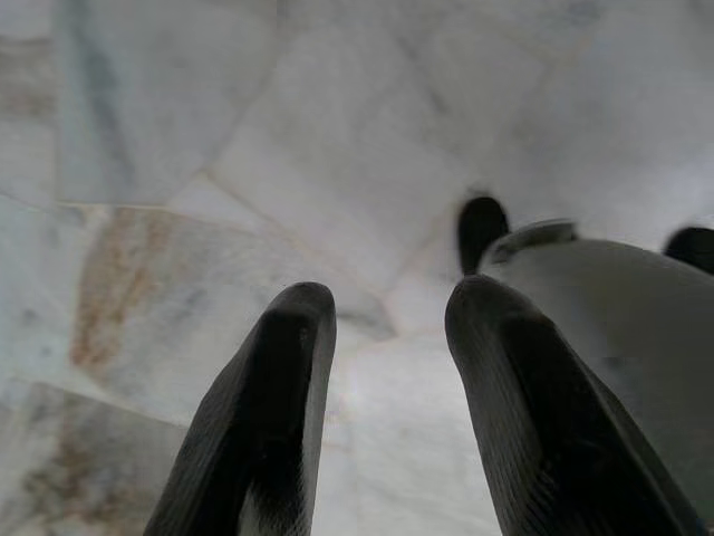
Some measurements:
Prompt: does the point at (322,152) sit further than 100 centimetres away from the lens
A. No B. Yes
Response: A

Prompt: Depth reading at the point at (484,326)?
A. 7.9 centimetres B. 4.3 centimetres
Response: A

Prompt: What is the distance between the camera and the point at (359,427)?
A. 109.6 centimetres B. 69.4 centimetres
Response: B

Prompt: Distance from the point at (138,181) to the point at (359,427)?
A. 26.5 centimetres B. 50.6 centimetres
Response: B

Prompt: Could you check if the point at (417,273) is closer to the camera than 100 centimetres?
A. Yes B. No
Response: A

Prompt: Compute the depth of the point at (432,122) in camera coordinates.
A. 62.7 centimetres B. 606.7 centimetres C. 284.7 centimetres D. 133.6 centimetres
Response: A

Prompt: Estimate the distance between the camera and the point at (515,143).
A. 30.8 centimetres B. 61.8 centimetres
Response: B

